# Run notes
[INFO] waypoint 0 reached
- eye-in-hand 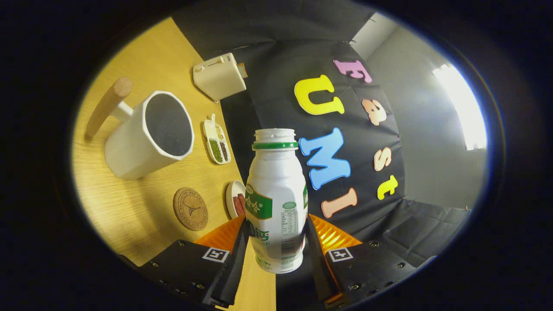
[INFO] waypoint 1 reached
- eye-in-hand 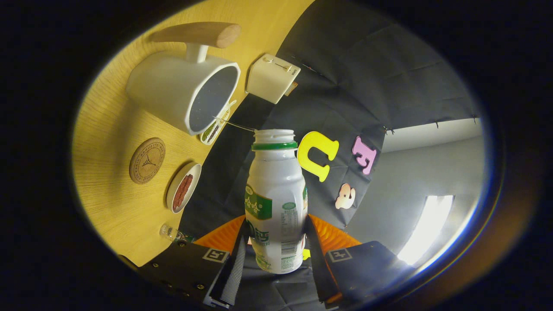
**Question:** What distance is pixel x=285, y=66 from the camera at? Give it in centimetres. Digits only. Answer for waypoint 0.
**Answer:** 81.6

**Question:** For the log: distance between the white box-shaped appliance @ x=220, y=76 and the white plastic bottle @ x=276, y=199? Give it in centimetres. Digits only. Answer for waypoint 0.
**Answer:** 53.1

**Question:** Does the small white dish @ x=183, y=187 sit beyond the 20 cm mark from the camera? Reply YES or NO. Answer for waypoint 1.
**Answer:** YES

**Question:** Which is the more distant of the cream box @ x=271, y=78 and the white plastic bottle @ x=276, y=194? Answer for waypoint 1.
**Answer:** cream box

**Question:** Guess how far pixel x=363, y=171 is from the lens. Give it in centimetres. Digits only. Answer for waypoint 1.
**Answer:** 122.2

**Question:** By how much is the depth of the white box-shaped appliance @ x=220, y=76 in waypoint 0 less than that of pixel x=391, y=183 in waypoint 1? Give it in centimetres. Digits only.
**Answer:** 135.1

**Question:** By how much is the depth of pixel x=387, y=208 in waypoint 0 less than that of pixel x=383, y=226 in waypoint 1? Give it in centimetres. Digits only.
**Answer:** 48.4

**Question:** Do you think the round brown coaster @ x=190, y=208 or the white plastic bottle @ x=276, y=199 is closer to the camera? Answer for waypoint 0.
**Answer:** white plastic bottle

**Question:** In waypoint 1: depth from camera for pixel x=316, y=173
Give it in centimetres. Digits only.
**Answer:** 101.3

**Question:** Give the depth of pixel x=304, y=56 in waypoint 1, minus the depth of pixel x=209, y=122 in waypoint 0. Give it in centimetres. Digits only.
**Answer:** 30.6

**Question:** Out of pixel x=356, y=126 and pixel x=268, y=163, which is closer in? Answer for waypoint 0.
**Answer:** pixel x=268, y=163

